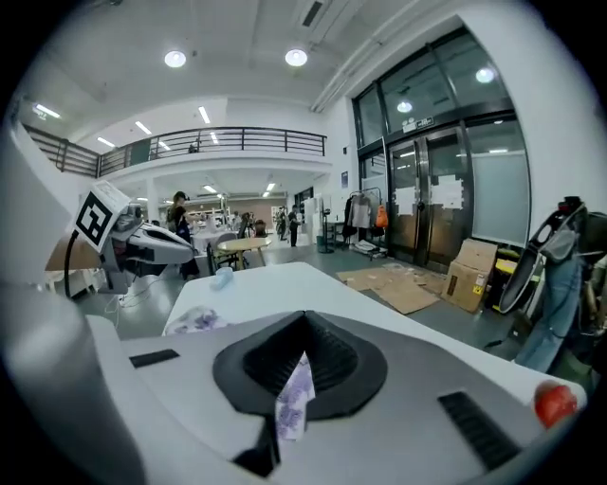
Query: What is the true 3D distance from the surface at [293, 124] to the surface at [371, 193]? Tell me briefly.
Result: Approximately 3.43 m.
